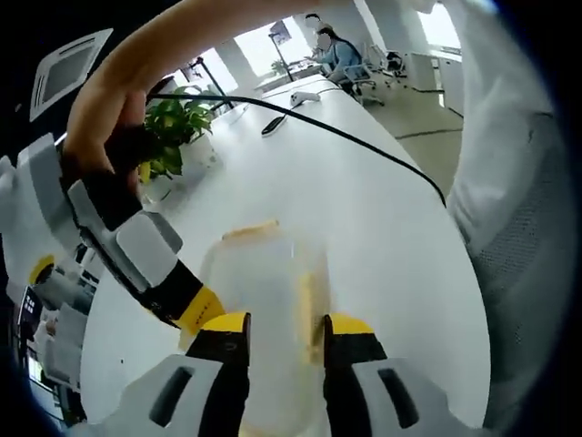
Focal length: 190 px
Quick one: the surface at (448, 187) or the surface at (325, 89), which is farther out from the camera?
A) the surface at (325, 89)
B) the surface at (448, 187)

B) the surface at (448, 187)

Quick one: the surface at (438, 147) or the surface at (294, 101), which is farther out from the camera?
A) the surface at (294, 101)
B) the surface at (438, 147)

B) the surface at (438, 147)

Quick one: the surface at (233, 278) or the surface at (413, 227), which is farther out from the camera?
A) the surface at (413, 227)
B) the surface at (233, 278)

B) the surface at (233, 278)

I want to know how far the surface at (276, 126) is from the camera.
A) 556 mm
B) 1088 mm
C) 2129 mm

A) 556 mm

How far is the surface at (233, 278) from the surface at (448, 187)?
A) 2677 mm
B) 1403 mm
C) 735 mm
D) 385 mm

B) 1403 mm

